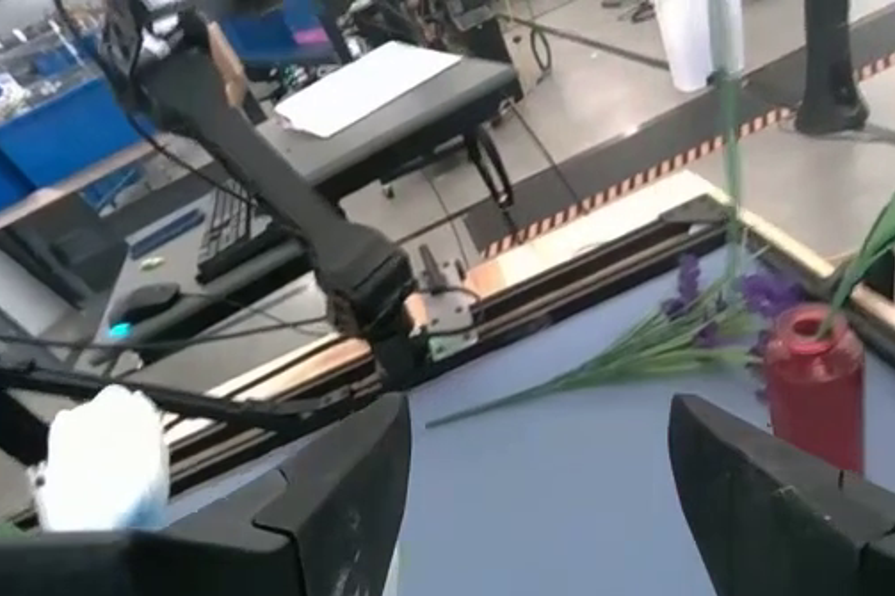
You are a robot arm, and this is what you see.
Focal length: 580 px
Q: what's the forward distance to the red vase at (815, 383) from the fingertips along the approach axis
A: About 18.2 cm, forward only.
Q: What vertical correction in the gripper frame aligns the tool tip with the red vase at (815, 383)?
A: Move the gripper 8.3 cm down.
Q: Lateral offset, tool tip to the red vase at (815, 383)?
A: From here, 16.5 cm to the right.
